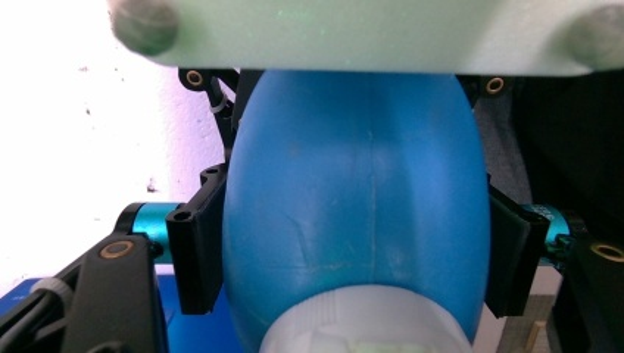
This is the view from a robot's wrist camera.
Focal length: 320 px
From the lens, the blue bottle at 353,191 is about 2.4 in away.
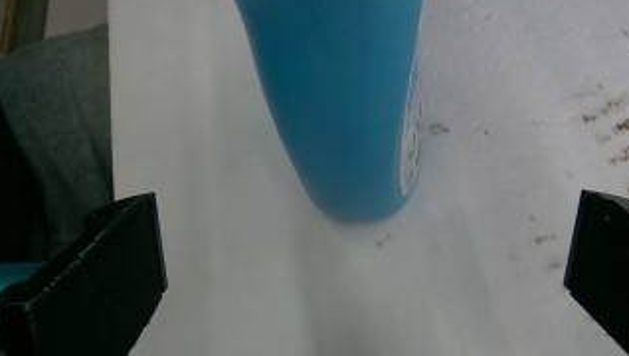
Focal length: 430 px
From the lens, the bottle at 345,74 is about 4.1 in away.
